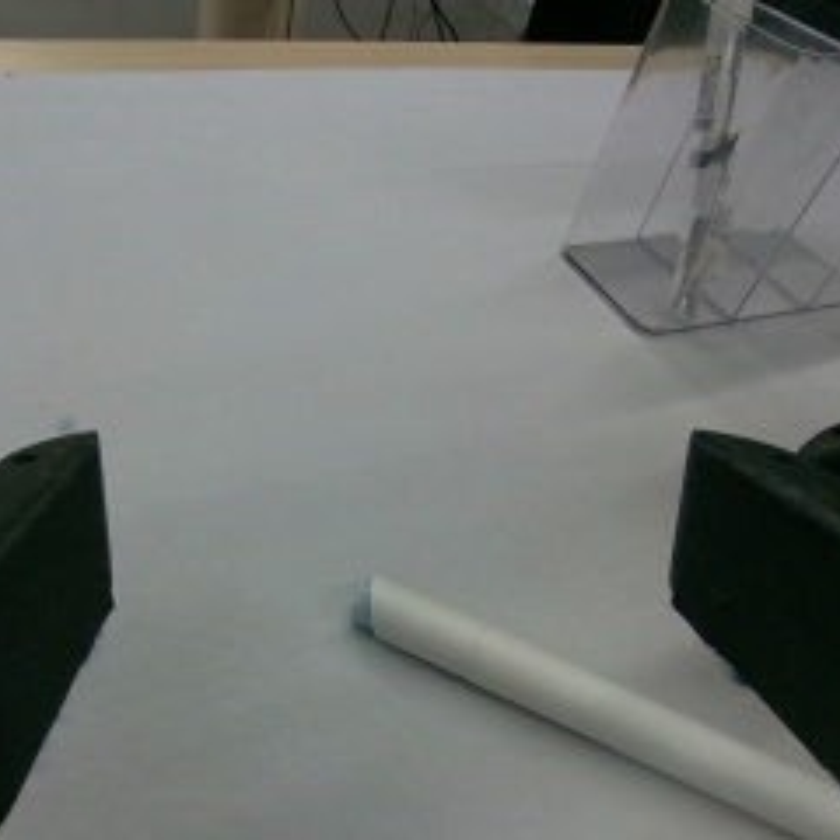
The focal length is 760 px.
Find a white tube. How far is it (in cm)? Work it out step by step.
Position in the image: (505, 666)
Opposite edges: (614, 747), (638, 696)
Apparent size = sqrt((638 - 614)^2 + (747 - 696)^2) = 56 px
Real size: about 1.2 cm
Depth = focal length * real size / apparent size = 760 * 1.2 / 56 = 16.3 cm
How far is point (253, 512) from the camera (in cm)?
19.3
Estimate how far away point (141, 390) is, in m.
0.22
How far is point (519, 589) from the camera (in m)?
0.19
